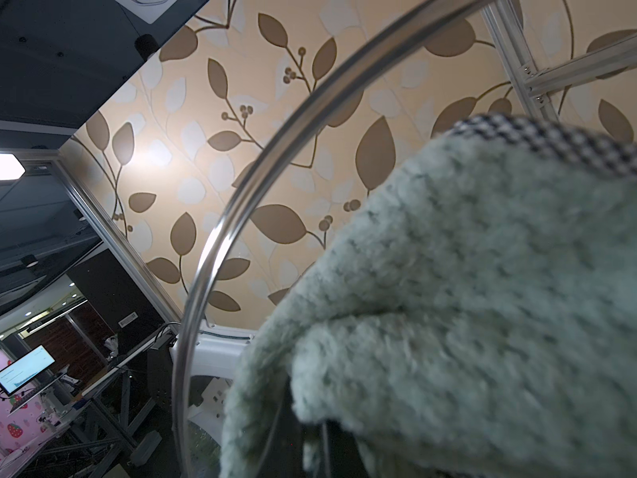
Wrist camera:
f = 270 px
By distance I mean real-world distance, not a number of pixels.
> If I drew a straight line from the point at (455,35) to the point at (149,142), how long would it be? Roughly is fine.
77 cm
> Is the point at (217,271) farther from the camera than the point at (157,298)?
no
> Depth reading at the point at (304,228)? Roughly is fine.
71 cm
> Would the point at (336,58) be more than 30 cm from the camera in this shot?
yes
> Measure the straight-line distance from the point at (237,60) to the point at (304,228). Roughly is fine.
41 cm
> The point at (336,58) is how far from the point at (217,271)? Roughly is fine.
66 cm
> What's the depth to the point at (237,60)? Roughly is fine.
62 cm
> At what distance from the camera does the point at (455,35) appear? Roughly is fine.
59 cm
